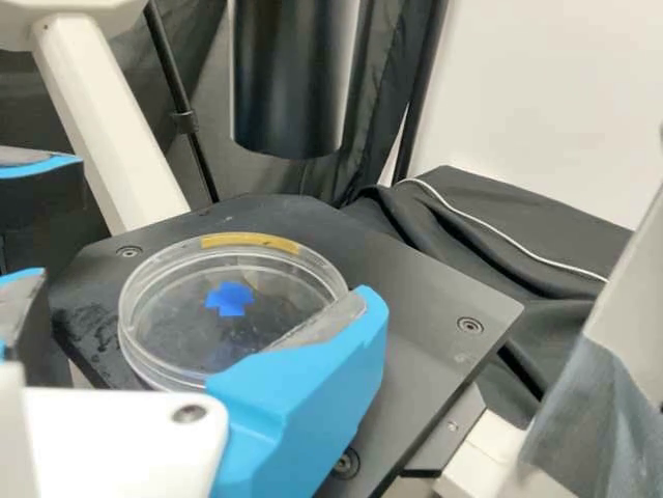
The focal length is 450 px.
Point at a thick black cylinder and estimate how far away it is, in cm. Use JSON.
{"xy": [291, 46], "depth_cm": 15.4}
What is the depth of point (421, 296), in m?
0.24
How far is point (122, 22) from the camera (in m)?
0.32
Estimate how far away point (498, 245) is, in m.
0.68
